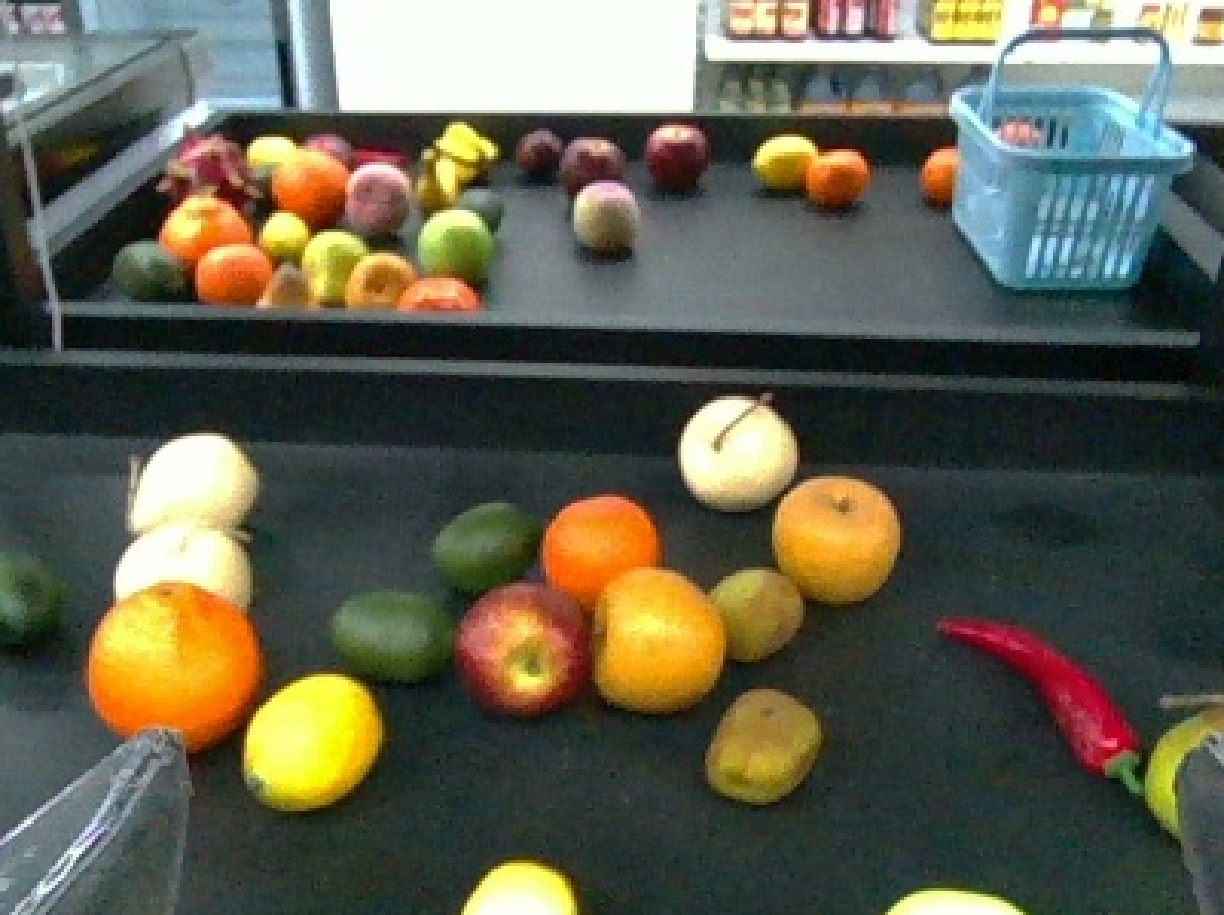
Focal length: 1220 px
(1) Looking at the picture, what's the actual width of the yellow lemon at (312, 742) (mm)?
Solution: 73
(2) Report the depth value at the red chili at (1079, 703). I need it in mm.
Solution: 711
